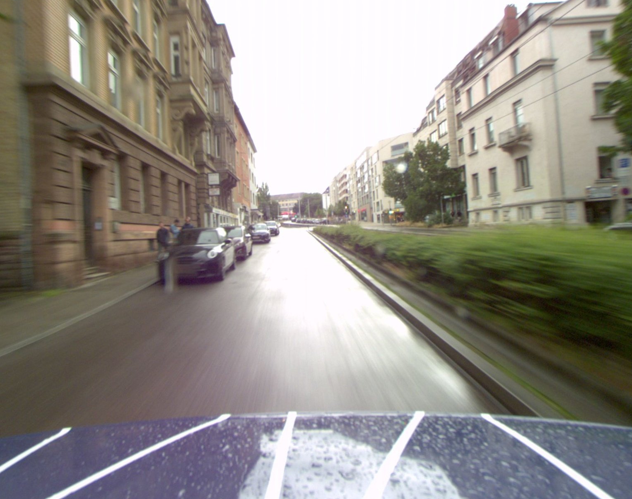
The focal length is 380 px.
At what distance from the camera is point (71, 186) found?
9.04 metres

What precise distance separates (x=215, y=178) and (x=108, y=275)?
15.1 m

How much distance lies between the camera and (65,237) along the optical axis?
8782 millimetres

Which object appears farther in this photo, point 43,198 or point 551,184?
point 551,184

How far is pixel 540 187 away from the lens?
88.5 feet

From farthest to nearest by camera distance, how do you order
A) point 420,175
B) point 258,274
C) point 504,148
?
1. point 420,175
2. point 504,148
3. point 258,274

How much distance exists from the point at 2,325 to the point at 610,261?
28.2 ft

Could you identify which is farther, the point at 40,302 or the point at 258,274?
the point at 258,274

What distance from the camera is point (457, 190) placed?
137 ft

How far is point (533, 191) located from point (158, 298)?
90.5ft

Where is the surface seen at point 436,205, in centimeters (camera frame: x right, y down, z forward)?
(1541, -588, 4961)

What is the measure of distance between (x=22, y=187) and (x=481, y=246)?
9.58m

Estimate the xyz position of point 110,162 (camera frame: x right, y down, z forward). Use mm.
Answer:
(-6434, -2717, 11222)

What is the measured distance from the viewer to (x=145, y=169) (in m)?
14.5

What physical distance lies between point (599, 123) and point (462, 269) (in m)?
27.8

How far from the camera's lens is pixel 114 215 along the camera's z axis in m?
11.4

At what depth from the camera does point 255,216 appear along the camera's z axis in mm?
54021

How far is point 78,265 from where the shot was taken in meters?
9.20

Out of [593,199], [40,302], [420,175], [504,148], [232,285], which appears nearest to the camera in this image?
[40,302]

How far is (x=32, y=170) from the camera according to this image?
8.31 meters

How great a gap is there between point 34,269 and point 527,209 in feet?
98.9

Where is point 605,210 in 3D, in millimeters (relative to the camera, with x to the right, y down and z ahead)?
(19934, -2777, 27330)

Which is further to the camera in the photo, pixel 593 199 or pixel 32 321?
pixel 593 199
